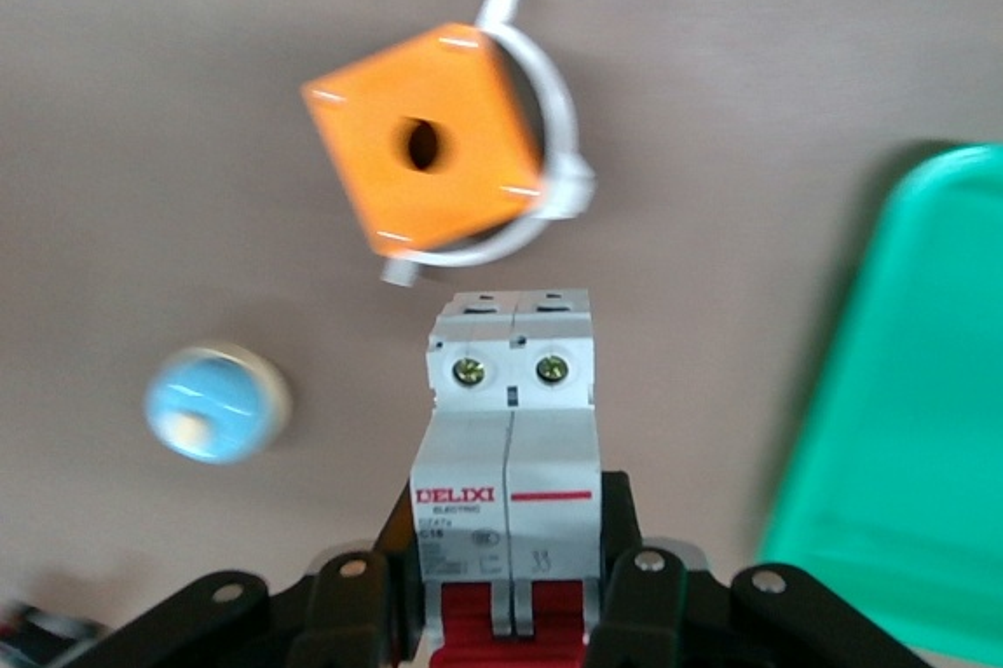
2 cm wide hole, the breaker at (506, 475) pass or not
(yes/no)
no
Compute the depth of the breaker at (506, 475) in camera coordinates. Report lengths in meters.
I'd estimate 0.127 m.
